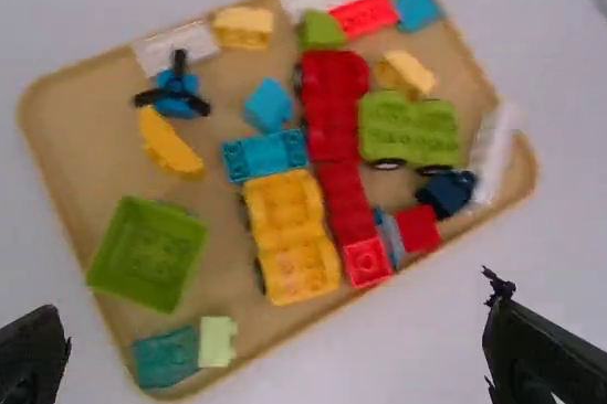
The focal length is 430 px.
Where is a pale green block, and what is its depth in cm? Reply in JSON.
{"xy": [217, 330], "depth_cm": 28.9}
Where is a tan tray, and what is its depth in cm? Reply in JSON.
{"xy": [75, 114], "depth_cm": 34.2}
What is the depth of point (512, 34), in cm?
42.7
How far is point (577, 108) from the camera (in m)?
0.418
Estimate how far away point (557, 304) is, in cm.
36.7
